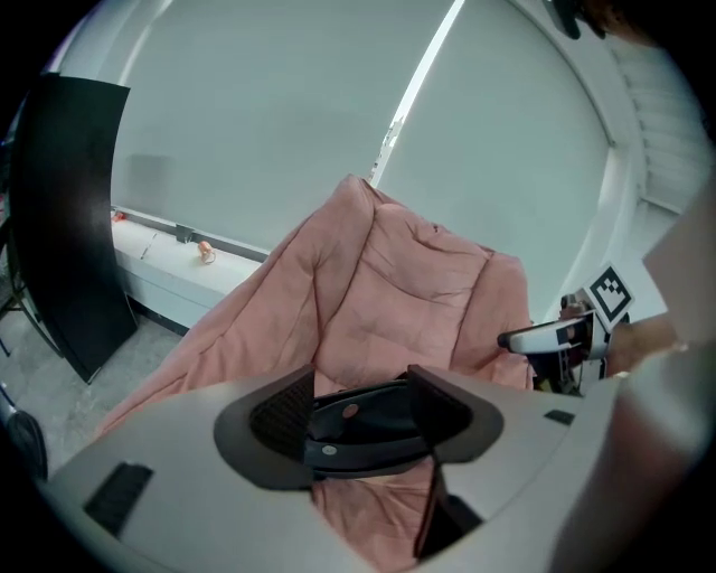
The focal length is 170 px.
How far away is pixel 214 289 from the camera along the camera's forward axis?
0.507 m

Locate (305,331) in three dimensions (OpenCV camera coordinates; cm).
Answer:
(-10.2, 8.8, 30.5)

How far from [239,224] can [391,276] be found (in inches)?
25.11

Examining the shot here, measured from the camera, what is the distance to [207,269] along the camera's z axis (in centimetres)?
55.3

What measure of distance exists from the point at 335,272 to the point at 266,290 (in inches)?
6.39

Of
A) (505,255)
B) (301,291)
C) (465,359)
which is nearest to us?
(301,291)

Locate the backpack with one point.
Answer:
(356, 431)

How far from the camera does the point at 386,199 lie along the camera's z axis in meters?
0.482

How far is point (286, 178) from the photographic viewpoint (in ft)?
1.736

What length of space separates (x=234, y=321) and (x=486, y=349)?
1.817 feet

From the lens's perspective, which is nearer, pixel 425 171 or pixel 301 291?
pixel 301 291

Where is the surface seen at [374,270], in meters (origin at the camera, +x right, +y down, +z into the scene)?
(0.039, -0.042, 0.462)

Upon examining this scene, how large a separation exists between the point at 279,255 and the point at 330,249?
112mm

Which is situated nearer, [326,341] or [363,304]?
[326,341]

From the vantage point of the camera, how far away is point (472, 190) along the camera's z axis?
1.930ft

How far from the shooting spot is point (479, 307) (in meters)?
0.429

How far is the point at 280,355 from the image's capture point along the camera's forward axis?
239 mm

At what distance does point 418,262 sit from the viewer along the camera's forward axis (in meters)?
0.444
